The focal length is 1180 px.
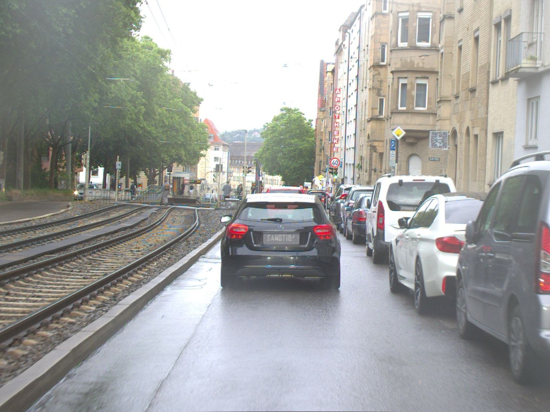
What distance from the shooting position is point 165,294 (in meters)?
16.0

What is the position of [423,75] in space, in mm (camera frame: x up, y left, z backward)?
(6924, -7927, -62729)

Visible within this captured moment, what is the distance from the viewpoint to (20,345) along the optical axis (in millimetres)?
11117

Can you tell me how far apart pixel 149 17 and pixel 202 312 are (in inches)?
1851

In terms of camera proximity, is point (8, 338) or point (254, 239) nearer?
point (8, 338)

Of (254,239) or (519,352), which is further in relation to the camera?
(254,239)

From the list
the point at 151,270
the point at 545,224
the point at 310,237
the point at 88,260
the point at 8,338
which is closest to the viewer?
the point at 545,224

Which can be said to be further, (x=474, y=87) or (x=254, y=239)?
(x=474, y=87)

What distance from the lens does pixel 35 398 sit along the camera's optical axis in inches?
312

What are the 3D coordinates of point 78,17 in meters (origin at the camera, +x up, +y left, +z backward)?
(8.87, 9.29, -55.85)

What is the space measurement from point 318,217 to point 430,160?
48.5 meters

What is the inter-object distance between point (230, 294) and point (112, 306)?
237cm

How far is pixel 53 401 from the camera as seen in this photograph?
814 cm

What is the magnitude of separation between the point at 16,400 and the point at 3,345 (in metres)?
3.16

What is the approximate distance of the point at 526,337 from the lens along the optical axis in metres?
9.17

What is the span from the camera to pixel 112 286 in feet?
55.6

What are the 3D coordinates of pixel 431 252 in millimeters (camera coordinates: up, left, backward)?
(-548, -1862, -13988)

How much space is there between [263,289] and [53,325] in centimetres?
509

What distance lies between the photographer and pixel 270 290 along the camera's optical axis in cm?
1706

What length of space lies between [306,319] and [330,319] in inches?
10.9

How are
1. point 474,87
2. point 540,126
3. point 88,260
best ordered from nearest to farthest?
point 88,260 < point 540,126 < point 474,87

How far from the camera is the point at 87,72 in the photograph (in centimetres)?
7928

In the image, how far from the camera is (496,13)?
38.8 meters
